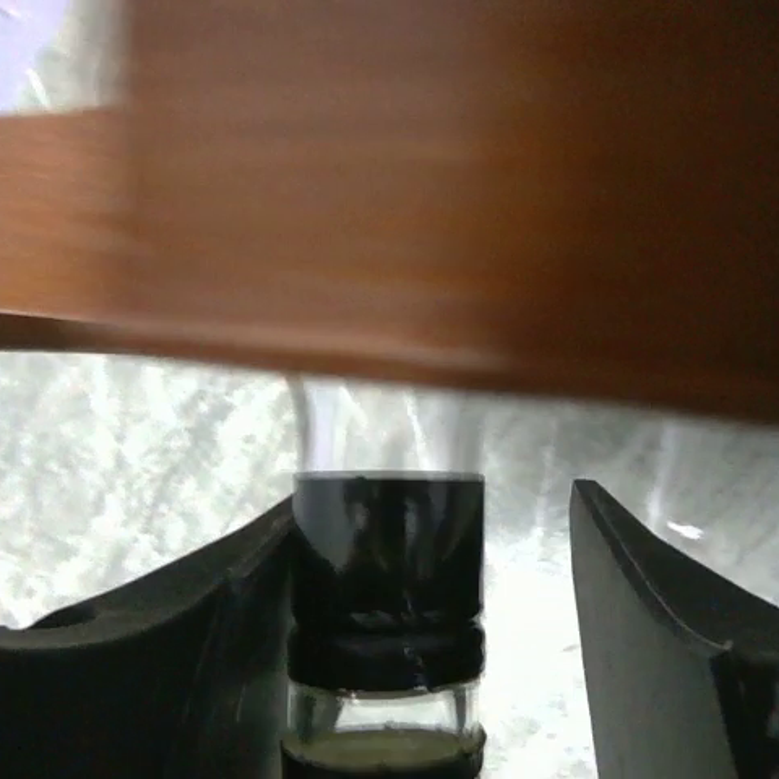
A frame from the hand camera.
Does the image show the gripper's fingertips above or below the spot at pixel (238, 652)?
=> above
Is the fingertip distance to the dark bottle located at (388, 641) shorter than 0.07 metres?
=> yes
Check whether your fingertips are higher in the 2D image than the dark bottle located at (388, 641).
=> yes
